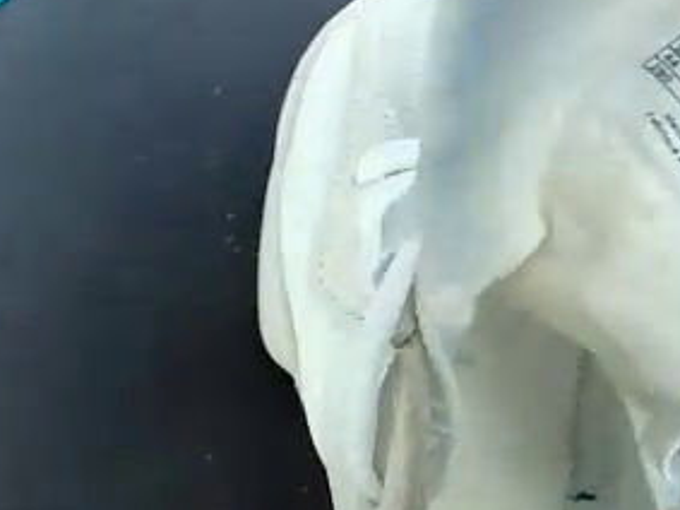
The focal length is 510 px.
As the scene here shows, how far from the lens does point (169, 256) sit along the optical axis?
169 millimetres

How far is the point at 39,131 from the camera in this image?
0.622 ft

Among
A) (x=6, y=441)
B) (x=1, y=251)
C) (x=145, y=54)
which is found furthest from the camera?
(x=145, y=54)

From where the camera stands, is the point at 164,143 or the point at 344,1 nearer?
the point at 164,143

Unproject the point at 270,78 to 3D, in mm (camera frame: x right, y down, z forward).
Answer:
(-28, -70, 191)

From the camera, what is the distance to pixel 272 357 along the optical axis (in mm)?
154

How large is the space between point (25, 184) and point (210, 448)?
13.3cm

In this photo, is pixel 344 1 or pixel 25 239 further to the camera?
pixel 344 1

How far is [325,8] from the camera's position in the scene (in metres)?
0.203

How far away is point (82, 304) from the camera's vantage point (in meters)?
0.165

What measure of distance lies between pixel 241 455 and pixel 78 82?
172 mm

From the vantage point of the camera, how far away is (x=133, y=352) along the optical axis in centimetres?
15.9

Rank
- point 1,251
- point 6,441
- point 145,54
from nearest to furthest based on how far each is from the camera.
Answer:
point 6,441, point 1,251, point 145,54

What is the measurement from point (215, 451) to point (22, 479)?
3.10 inches

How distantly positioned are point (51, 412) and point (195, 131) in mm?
115

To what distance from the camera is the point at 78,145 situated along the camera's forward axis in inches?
7.31

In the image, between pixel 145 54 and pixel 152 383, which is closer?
pixel 152 383

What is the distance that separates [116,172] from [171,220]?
0.034 m

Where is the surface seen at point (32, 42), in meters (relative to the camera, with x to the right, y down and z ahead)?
(-0.155, -0.114, 0.208)

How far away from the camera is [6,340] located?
0.162 m

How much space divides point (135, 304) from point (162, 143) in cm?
6.2

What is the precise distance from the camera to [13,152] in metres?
0.187

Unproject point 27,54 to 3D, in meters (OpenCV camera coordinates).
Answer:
(-0.155, -0.106, 0.205)
